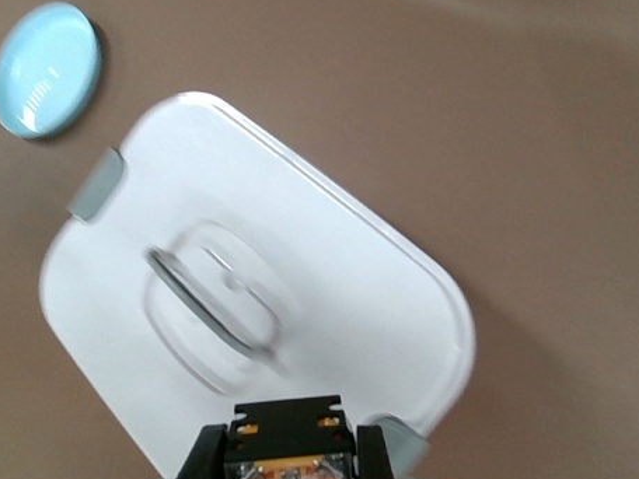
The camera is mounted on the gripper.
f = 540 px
Operator: Taking depth into account, what's the distance between the surface at (114, 280) and the surface at (294, 432)? I need it in cm. Answer in JSON.
Robot: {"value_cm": 33.2}
Operator: Camera-to-blue plate range? I need it in cm. Answer in JSON.
Robot: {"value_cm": 74.5}
Operator: How distant is the surface at (531, 314) from the surface at (394, 237)? I need it in cm. Answer in JSON.
Robot: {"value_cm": 17.3}
Operator: Can the camera see the box lid right now? Answer in JSON.
Robot: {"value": true}
